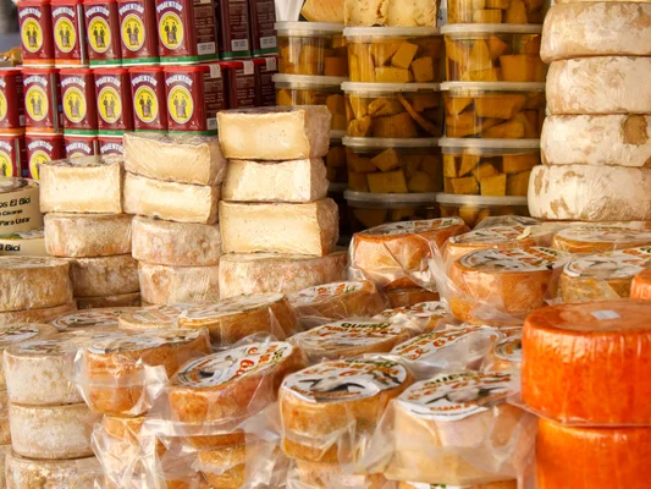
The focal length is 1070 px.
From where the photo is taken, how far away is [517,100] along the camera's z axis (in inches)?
117

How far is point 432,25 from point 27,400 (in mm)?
1599

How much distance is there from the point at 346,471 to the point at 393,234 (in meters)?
1.03

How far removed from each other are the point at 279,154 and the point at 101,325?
2.14ft

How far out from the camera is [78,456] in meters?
2.46

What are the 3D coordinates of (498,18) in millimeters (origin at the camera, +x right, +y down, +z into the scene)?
(480, -624, 2963)

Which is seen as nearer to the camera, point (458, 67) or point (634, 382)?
point (634, 382)

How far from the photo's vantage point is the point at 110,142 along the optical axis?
3.59 meters

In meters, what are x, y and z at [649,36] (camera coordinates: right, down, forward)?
(0.78, -0.50, 2.56)

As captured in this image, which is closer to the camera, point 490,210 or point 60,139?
point 490,210

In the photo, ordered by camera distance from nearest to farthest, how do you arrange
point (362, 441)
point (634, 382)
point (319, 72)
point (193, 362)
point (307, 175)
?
point (634, 382), point (362, 441), point (193, 362), point (307, 175), point (319, 72)

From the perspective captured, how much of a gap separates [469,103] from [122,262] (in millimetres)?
1129

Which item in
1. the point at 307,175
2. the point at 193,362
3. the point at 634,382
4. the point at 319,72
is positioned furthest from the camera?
the point at 319,72

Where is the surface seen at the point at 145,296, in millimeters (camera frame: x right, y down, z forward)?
(-524, 152, 3131)

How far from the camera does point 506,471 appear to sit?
61.6 inches

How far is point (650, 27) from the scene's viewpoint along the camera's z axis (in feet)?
8.40

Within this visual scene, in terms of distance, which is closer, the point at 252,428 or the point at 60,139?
the point at 252,428

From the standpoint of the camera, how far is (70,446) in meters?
2.45

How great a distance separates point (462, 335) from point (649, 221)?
0.80 meters

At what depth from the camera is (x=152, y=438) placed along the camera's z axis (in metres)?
2.02

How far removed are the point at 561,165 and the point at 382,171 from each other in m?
0.70

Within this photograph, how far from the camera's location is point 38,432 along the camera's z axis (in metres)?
2.43

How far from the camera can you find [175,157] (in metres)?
2.94
